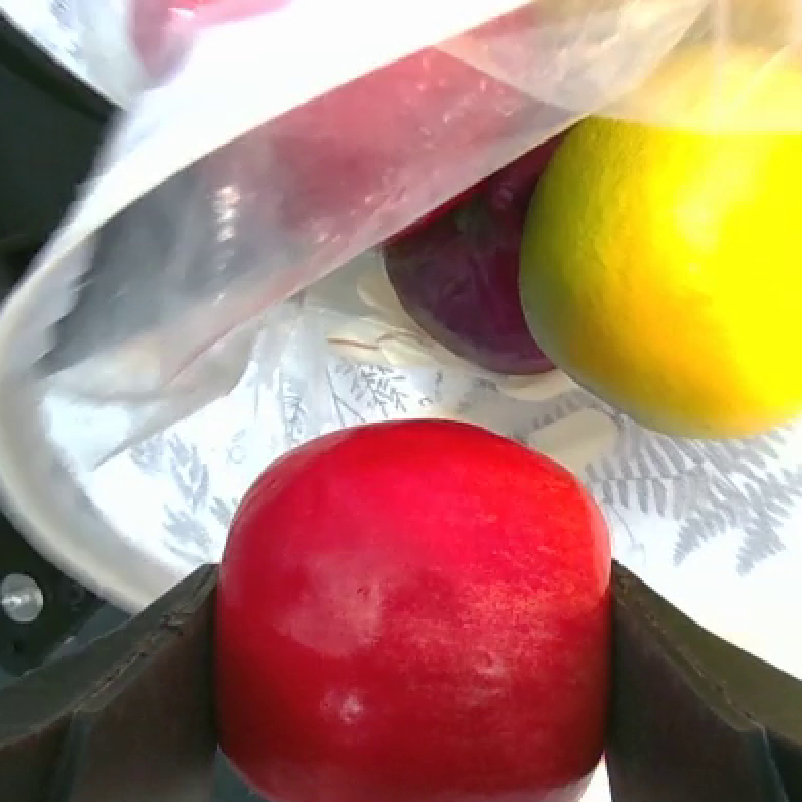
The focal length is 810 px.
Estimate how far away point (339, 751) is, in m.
0.109
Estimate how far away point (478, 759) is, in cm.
10.8
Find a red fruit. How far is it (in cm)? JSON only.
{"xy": [411, 692], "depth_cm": 10.7}
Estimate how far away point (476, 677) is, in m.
0.108
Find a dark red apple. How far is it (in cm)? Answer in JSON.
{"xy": [452, 267], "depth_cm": 19.0}
